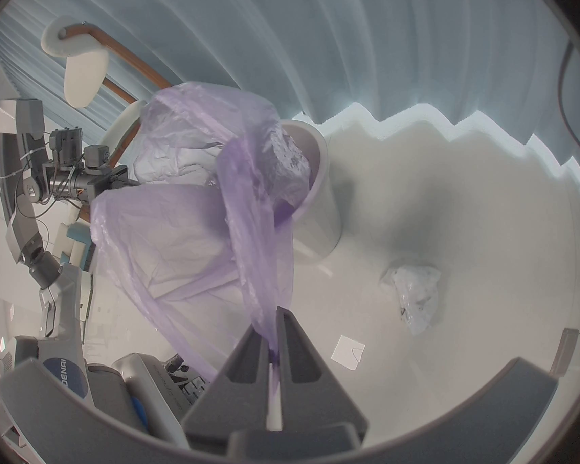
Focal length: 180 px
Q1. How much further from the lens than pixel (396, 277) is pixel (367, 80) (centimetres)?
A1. 5.7 centimeters

